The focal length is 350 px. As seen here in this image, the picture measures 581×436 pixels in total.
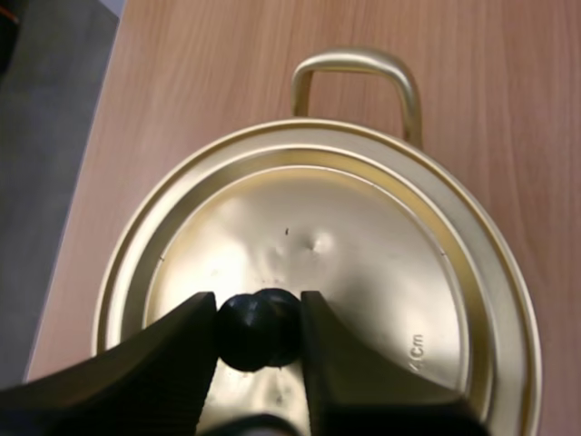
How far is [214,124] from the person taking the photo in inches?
9.44

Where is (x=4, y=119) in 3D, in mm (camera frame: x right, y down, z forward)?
(-1196, -400, 1429)

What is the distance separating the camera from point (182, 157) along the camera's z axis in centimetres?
24.2

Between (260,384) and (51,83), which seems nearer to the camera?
(260,384)

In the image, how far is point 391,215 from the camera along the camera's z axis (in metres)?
0.127

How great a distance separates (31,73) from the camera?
4.679ft

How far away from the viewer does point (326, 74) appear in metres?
0.223

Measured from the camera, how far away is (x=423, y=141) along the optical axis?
0.646 ft

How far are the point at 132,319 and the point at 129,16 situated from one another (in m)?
0.262

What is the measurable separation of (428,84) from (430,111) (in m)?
0.017

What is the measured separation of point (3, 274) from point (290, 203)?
155.8 cm

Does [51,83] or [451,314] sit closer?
[451,314]

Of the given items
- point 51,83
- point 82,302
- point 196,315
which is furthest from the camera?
point 51,83

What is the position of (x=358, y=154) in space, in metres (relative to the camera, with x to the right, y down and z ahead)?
(0.022, -0.023, 0.129)

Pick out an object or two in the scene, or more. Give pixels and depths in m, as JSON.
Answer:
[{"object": "lid", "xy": [354, 236], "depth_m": 0.131}]

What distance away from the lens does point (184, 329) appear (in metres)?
0.093

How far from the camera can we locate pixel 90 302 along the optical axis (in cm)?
24.0

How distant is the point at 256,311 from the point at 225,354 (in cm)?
1.8
